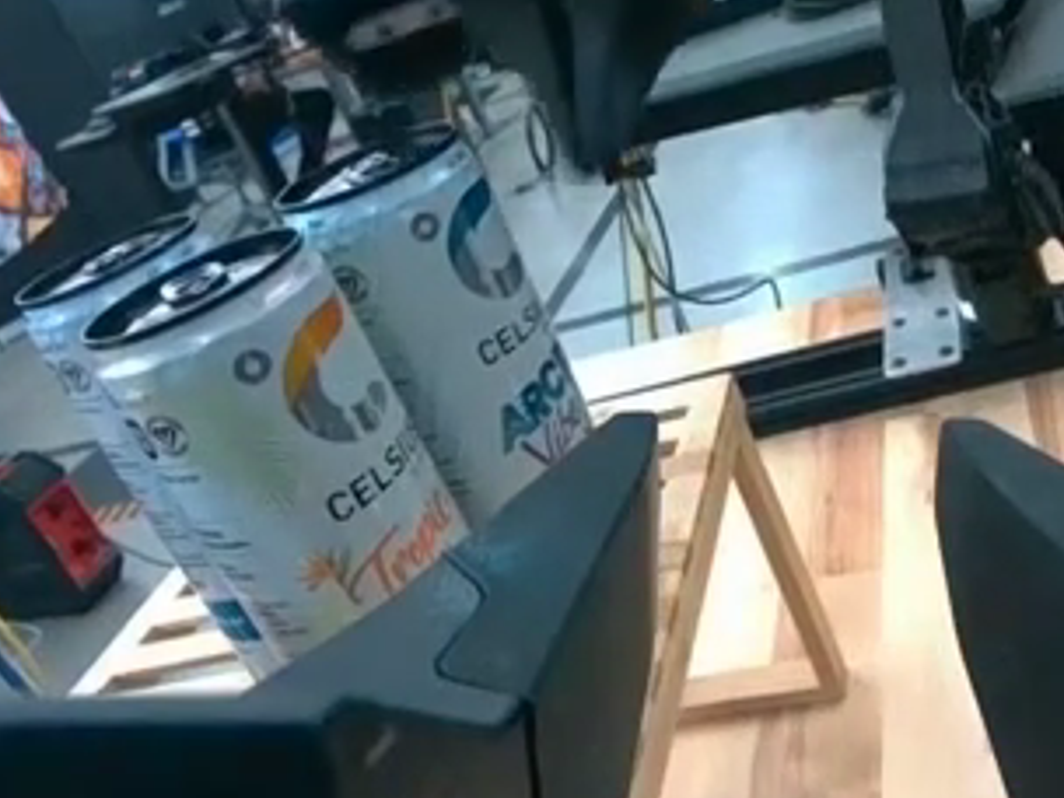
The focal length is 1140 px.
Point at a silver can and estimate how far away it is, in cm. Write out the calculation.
Position in the image: (239, 365)
Opposite edges: (180, 496), (379, 371)
Size in the image = √((379 - 180)² + (496 - 371)²) = 235 px
Actual size ≈ 5.2 cm
Depth = focal length × actual size / size in the image = 1140 × 5.2 / 235 = 25.2 cm
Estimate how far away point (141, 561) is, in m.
2.891
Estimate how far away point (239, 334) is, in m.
0.247
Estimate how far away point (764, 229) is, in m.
3.182
